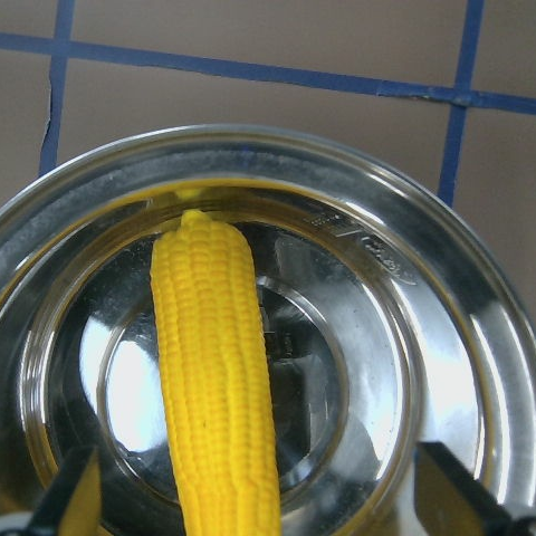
Determine if the end effector, advanced 2 inches along its pointing direction, would still be short of the pot at pixel <402, 343>. (yes/no)
Yes.
Sideways move to line up with the pot at pixel <402, 343>, please. A rough figure will do. Answer in a sentence.
To line the gripper up with the pot at pixel <402, 343>, it needs to move 3 inches to the right.
